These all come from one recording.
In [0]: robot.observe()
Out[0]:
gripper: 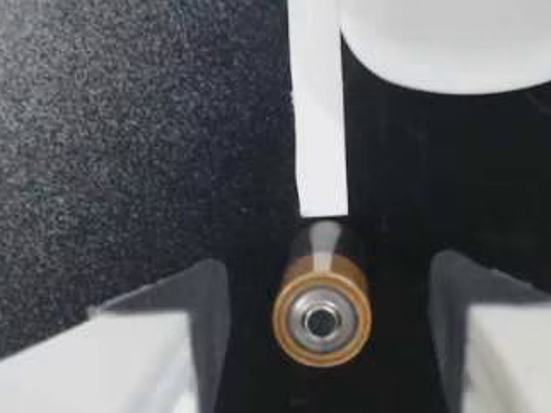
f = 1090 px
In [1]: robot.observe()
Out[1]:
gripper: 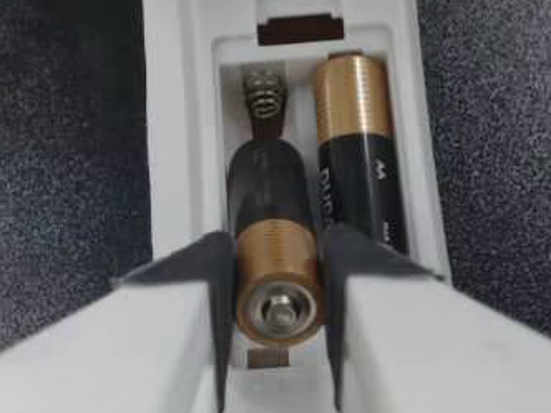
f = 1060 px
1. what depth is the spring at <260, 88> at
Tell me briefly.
Looks like 19.8 cm.
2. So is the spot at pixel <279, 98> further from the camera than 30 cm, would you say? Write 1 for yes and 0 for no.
0
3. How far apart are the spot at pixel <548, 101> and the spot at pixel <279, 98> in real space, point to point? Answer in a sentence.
It's about 5.7 cm.
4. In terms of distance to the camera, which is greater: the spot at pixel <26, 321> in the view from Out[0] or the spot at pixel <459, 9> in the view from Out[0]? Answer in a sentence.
The farther one is the spot at pixel <26, 321> in the view from Out[0].
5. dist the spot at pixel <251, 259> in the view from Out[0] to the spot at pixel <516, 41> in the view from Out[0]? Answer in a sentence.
They're about 6.0 cm apart.
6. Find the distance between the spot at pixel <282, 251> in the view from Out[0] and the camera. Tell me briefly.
Looks like 19.8 cm.
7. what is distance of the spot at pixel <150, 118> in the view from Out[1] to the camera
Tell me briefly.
About 21.4 cm from the camera.
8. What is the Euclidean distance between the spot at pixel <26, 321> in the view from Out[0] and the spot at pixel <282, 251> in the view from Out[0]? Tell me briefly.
Estimated: 4.9 cm.
